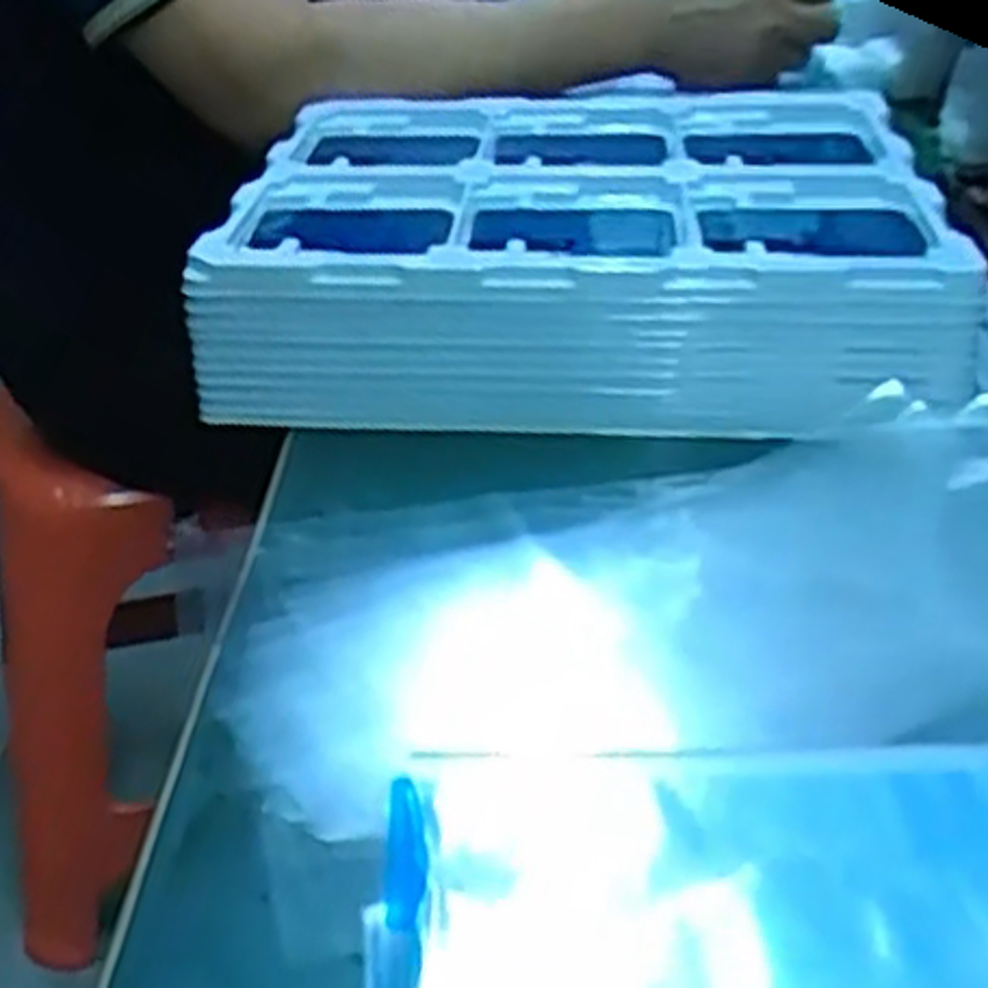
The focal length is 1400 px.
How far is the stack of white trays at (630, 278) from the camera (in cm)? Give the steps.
Endpoints: (186, 259), (981, 254)
Actual span ≈ 38.6 cm
Span in the image = √((981 − 186)² + (259 − 254)²) = 795 px
Distance from the camera = focal length × actual span ÷ span in the image = 1400 × 38.6 ÷ 795 = 68.0 cm
